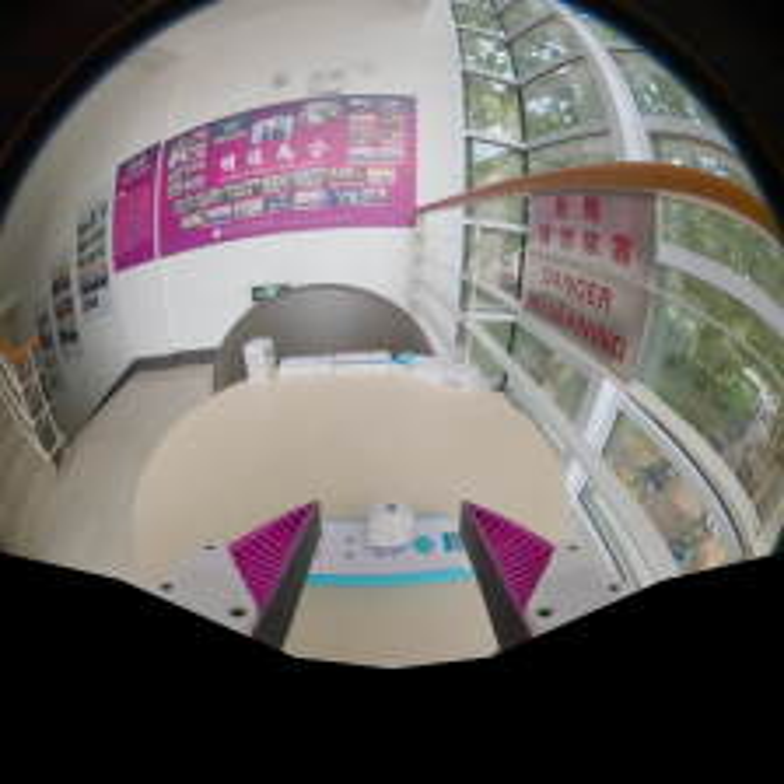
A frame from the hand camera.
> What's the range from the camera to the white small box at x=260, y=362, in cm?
54.3 cm
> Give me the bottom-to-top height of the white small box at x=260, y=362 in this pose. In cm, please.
7.5 cm
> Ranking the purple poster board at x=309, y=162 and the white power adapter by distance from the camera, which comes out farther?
the purple poster board
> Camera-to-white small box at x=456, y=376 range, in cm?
54.3 cm
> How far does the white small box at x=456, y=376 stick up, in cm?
2.7 cm
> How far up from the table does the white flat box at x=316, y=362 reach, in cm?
2.3 cm
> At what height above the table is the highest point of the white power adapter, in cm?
7.6 cm
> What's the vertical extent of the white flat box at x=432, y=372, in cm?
2.8 cm
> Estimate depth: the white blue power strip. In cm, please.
22.6 cm
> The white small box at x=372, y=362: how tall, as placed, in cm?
2.3 cm
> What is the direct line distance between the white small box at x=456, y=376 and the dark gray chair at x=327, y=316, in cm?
77.7 cm
